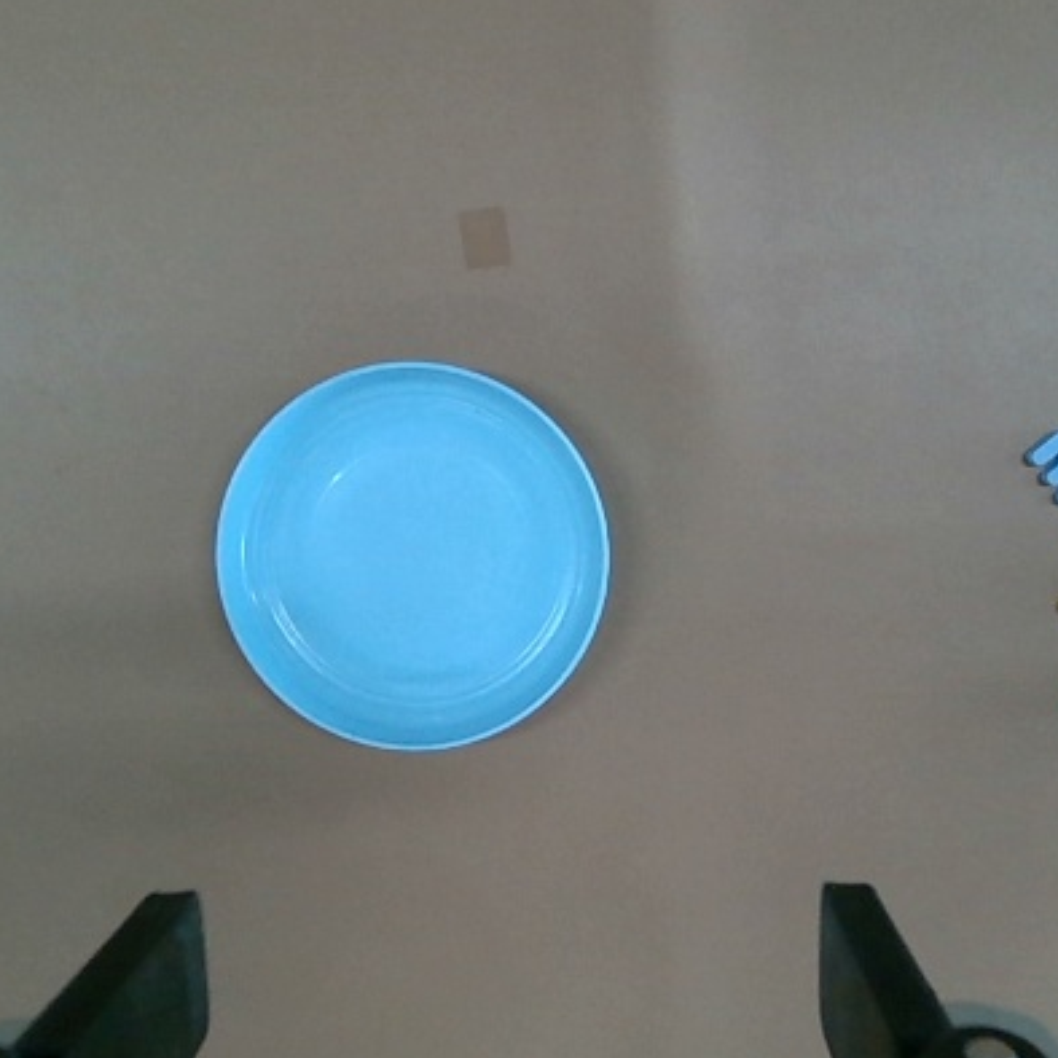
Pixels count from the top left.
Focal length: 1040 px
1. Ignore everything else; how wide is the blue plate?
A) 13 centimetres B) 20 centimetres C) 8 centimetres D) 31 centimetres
B)
